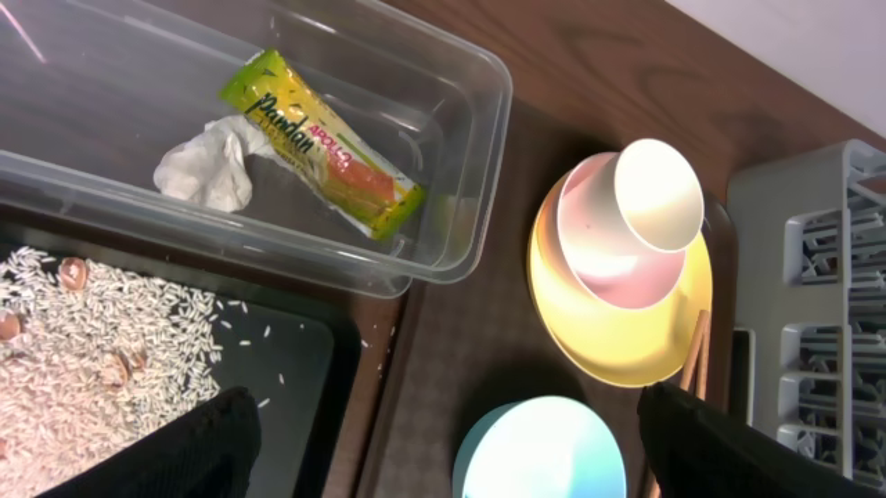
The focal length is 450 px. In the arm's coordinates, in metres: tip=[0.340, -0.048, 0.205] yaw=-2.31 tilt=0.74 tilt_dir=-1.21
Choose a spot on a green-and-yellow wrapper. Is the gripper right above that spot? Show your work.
Green-and-yellow wrapper: at (321, 145)
Going straight down, the gripper lands at: (318, 360)
Error right in the image ≈ -0.009 m
Error up in the image ≈ 0.132 m
Image right, in the arm's axes = (cos(yaw), sin(yaw)) = (cos(-2.31), sin(-2.31)) = (-0.674, -0.739)
Image up, in the arm's axes = (-sin(yaw), cos(yaw)) = (0.739, -0.674)
Move = error right * image right + error up * image up = -0.009 * (-0.674, -0.739) + 0.132 * (0.739, -0.674) = (0.104, -0.082) m
New position = tip + move = (0.340, -0.048) + (0.104, -0.082) = (0.444, -0.130) m
Length of the move = sqrt(0.104^2 + (-0.082)^2) = 0.132 m
Lined up (within 0.02 m)? 0.132 >= 0.02, so no
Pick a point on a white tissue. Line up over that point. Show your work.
White tissue: at (208, 163)
Going straight down, the gripper lands at: (318, 360)
Error right in the image ≈ -0.071 m
Error up in the image ≈ 0.109 m
Image right, in the arm's axes = (cos(yaw), sin(yaw)) = (cos(-2.31), sin(-2.31)) = (-0.674, -0.739)
Image up, in the arm's axes = (-sin(yaw), cos(yaw)) = (0.739, -0.674)
Move = error right * image right + error up * image up = -0.071 * (-0.674, -0.739) + 0.109 * (0.739, -0.674) = (0.128, -0.021) m
New position = tip + move = (0.340, -0.048) + (0.128, -0.021) = (0.468, -0.069) m
Length of the move = sqrt(0.128^2 + (-0.021)^2) = 0.130 m
Lined up to begin with (within 0.02 m)? 0.130 >= 0.02, so no
